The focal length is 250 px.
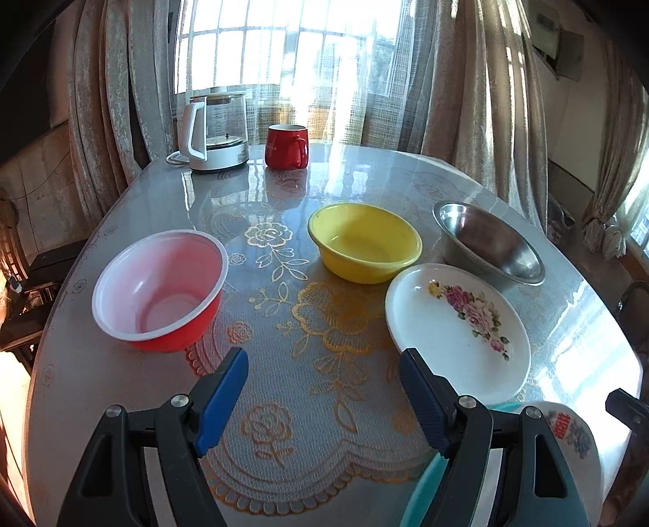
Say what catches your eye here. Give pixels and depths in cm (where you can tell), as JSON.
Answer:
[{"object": "red bowl", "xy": [158, 284], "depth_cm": 19.6}, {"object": "yellow bowl", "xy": [365, 243], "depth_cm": 29.0}, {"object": "red mug", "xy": [286, 146], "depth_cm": 41.8}, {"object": "glass kettle", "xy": [211, 134]}, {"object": "steel bowl", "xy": [487, 243], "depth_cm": 29.9}, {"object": "small floral plate", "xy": [454, 324], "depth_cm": 21.5}]

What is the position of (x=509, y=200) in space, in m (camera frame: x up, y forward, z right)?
(0.377, 0.860, 0.866)

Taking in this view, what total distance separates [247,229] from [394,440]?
27.4 cm

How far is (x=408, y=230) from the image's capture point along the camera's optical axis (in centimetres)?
25.6

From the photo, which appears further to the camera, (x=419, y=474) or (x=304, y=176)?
(x=304, y=176)

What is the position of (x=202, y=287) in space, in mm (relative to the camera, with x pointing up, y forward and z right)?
(-5, 203, -106)

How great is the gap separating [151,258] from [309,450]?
0.201 meters

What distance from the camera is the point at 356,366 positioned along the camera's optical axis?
7.09 inches

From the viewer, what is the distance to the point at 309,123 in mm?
838

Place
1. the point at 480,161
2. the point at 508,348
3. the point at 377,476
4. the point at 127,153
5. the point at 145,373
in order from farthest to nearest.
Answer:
1. the point at 480,161
2. the point at 127,153
3. the point at 508,348
4. the point at 145,373
5. the point at 377,476

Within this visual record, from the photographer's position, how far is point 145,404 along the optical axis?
131 millimetres

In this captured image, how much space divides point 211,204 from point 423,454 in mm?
395

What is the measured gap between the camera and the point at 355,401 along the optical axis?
15.9 cm

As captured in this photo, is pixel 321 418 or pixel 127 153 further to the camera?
pixel 127 153

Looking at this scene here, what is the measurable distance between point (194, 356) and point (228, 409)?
0.105 metres

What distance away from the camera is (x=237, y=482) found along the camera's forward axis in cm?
10.9

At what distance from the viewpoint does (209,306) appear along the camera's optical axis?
14.4 cm

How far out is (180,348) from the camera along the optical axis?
0.165m
